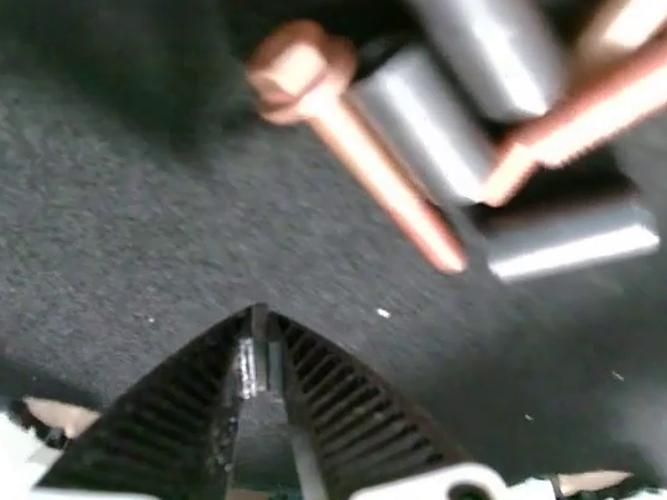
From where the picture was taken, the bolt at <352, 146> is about 0.138m away.
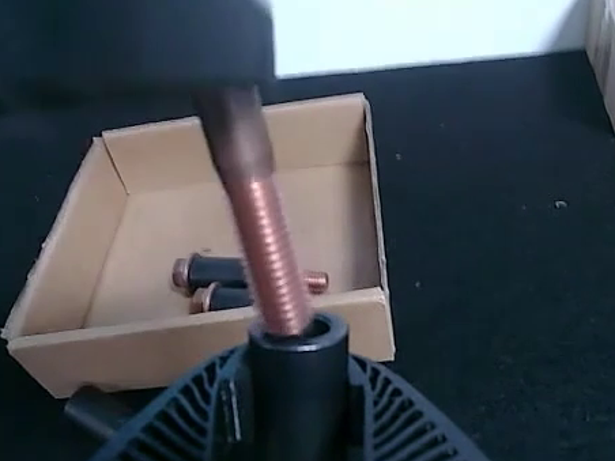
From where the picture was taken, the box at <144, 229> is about 0.363m away.
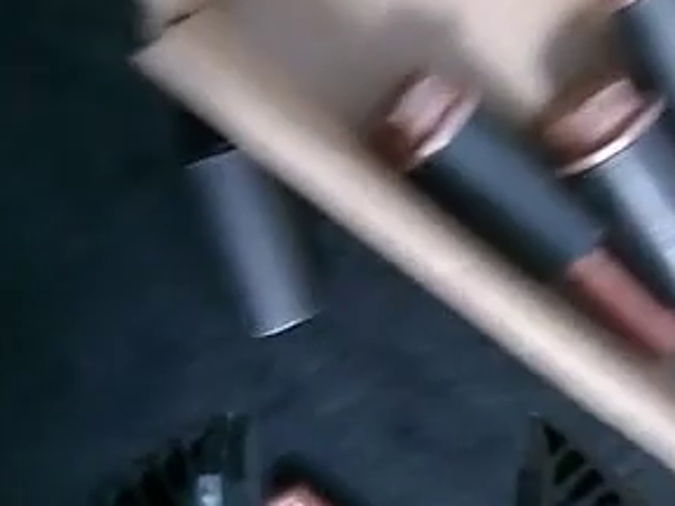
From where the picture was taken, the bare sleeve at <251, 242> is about 0.198m away.
